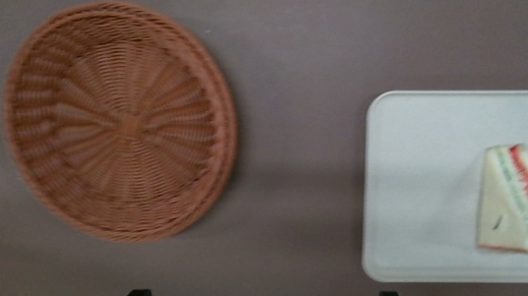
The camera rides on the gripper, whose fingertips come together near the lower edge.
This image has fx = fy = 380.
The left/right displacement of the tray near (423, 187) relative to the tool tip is 0.186 metres to the right.
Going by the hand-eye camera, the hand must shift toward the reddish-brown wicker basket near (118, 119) up.
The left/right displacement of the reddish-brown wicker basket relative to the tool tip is 0.223 metres to the left.
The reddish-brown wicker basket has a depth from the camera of 0.506 metres.
